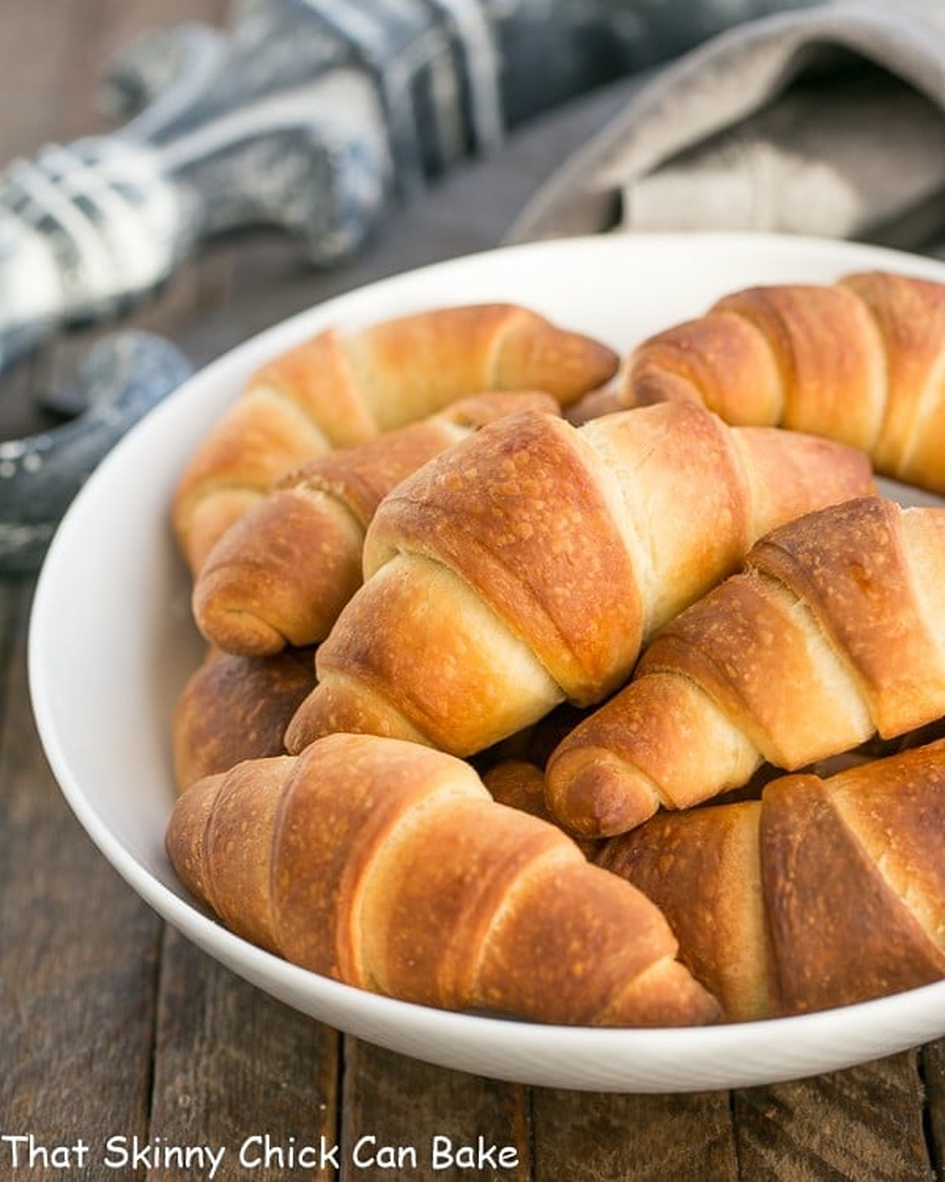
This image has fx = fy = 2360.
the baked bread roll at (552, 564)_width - 4.5 cm.
